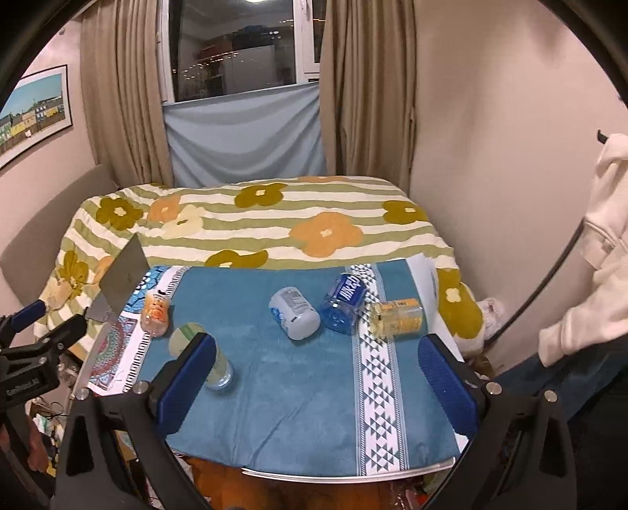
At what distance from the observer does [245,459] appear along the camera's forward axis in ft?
0.815

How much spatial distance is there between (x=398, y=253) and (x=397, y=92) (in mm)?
1083

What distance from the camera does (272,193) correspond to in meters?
1.186

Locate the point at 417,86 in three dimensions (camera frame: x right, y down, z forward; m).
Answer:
(0.610, -1.074, 1.026)

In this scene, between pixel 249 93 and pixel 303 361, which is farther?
pixel 249 93

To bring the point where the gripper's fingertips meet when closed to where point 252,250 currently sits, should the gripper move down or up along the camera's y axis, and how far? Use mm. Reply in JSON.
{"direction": "up", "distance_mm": 104}

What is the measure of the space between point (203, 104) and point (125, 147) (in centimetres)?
62.3

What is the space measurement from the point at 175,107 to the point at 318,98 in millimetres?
974

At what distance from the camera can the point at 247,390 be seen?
1.097 ft

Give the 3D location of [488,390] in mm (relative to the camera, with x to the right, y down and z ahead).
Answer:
(62, 44, 61)

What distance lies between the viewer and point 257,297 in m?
0.479

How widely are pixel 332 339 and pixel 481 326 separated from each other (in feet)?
1.630

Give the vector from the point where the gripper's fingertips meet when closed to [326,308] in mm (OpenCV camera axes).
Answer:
(19, 30, 265)

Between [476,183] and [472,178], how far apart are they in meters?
0.034

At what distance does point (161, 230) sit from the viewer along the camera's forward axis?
104.4 cm

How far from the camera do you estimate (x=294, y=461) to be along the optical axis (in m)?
0.250

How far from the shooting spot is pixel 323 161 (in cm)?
157.8

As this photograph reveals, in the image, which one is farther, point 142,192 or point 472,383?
point 142,192

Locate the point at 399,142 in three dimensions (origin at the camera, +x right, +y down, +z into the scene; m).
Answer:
(0.542, -0.799, 1.319)

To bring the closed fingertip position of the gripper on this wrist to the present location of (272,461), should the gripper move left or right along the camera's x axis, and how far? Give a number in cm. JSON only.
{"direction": "left", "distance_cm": 5.8}

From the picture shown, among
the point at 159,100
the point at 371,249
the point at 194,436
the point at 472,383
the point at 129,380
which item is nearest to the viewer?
the point at 472,383

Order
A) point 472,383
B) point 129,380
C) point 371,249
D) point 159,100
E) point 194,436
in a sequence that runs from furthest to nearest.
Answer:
point 159,100, point 371,249, point 129,380, point 194,436, point 472,383

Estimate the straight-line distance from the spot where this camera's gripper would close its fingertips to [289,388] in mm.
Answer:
261

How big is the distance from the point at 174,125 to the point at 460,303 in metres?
1.881

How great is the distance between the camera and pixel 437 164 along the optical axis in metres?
1.050

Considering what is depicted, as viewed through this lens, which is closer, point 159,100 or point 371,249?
point 371,249

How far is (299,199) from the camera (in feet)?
3.753
